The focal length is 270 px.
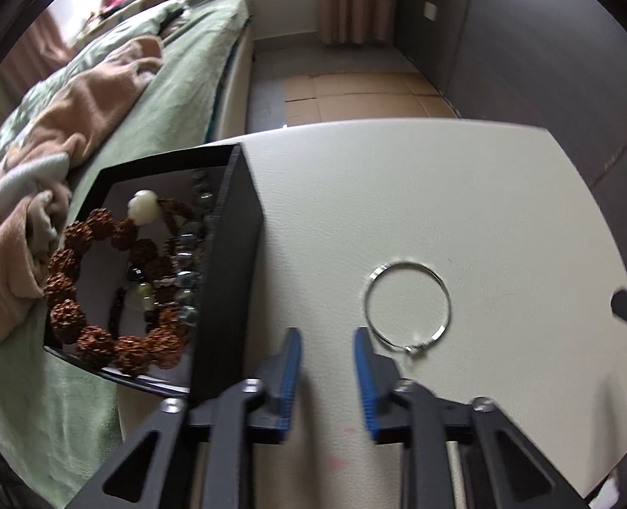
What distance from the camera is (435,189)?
0.169 metres

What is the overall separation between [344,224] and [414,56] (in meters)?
1.421

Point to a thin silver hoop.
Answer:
(407, 305)

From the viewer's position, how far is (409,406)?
6.8 cm

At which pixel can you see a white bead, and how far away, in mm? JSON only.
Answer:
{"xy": [142, 208], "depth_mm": 112}

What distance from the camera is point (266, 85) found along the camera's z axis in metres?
1.021

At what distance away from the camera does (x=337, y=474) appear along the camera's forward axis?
99mm

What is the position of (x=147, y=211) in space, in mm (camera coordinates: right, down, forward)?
(-83, -22, 113)

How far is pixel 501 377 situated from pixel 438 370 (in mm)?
43

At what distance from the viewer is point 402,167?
0.584 feet

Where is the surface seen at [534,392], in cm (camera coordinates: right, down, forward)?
(13.5, 8.4, 10.3)

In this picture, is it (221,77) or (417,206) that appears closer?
(417,206)

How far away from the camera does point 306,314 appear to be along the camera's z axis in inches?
5.47

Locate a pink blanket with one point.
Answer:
(82, 110)

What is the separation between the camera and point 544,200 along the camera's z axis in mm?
158

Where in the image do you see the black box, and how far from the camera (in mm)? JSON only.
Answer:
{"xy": [233, 243], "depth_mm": 115}

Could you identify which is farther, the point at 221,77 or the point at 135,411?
the point at 221,77

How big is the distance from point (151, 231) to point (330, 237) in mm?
107

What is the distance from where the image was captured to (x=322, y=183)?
176 millimetres

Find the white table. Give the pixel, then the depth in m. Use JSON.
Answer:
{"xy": [453, 191], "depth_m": 0.167}

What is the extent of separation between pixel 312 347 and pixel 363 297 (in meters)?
0.038

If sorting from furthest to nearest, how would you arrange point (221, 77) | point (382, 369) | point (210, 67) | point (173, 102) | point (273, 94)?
point (273, 94) → point (221, 77) → point (210, 67) → point (173, 102) → point (382, 369)
